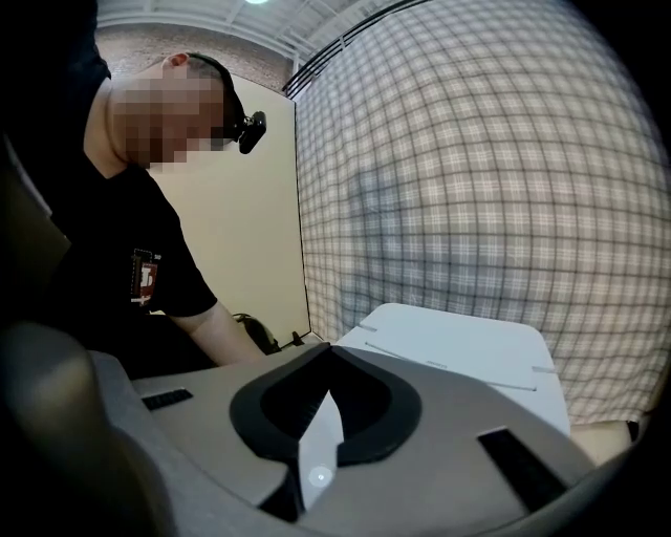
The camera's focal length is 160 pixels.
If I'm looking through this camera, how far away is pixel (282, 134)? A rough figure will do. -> The camera is separated from pixel (282, 134) by 31 in.
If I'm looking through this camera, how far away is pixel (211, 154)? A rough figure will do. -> The camera is separated from pixel (211, 154) by 21 in.
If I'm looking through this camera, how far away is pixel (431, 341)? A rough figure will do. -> The camera is separated from pixel (431, 341) by 10 in.
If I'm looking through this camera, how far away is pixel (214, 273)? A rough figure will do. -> The camera is separated from pixel (214, 273) by 24 in.
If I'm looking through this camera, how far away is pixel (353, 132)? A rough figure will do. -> The camera is separated from pixel (353, 132) by 21 in.
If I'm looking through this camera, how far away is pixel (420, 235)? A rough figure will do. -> The camera is separated from pixel (420, 235) by 17 in.
